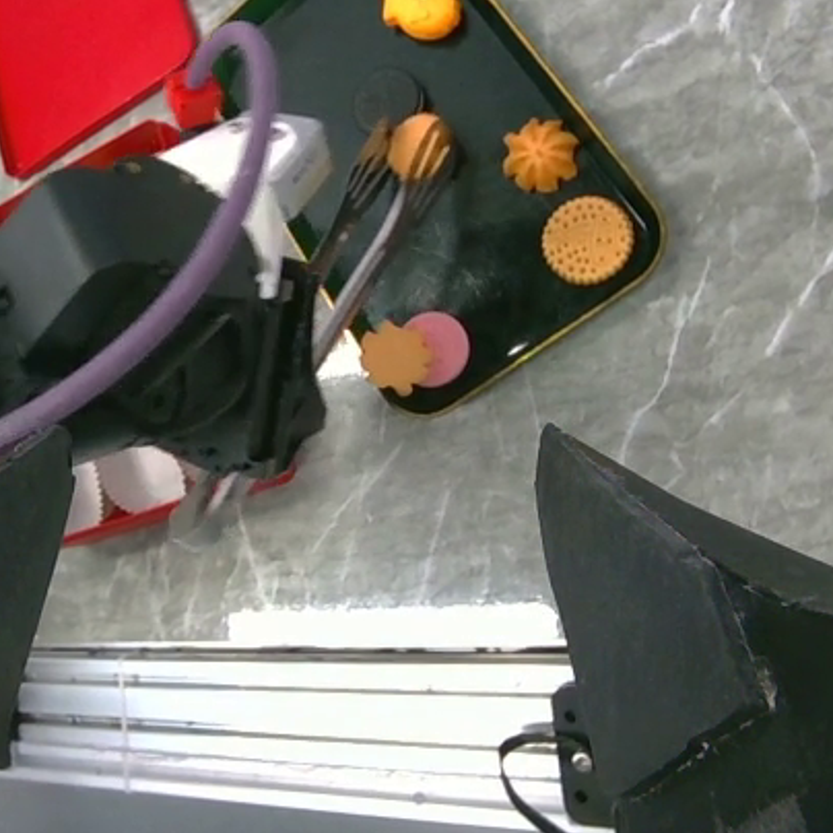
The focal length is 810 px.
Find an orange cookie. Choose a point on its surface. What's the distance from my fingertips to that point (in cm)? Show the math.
Where the fingertips would meet: at (297, 450), depth ≈ 14.9 cm
Orange cookie: at (588, 240), depth ≈ 44.0 cm
Ahead = object depth - fingertip depth = 44.0 - 14.9 = 29.1 cm
Right of the fingertips ≈ 14.8 cm
Down from the fingertips ≈ -7.8 cm
Distance = sqrt(ahead^2 + right^2 + down^2) = sqrt(29.1^2 + 14.8^2 + (-7.8)^2) = 33.6 cm
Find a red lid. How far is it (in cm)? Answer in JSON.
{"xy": [75, 3], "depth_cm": 65.5}
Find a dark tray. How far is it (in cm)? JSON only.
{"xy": [473, 267], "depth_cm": 48.0}
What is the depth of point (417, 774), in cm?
46.8
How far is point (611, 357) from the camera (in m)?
0.443
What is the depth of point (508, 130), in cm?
47.8
